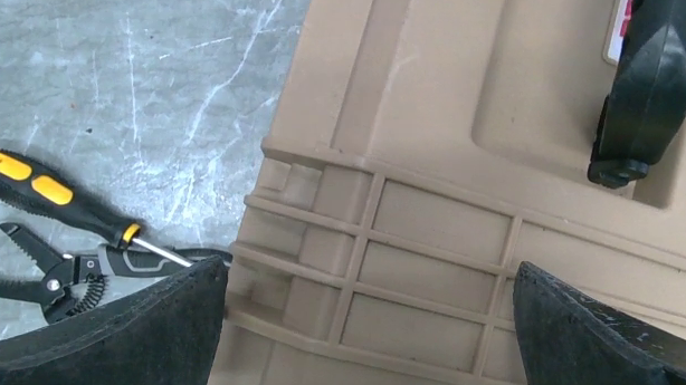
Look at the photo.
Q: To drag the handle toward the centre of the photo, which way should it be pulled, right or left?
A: left
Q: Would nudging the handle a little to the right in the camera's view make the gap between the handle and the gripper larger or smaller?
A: larger
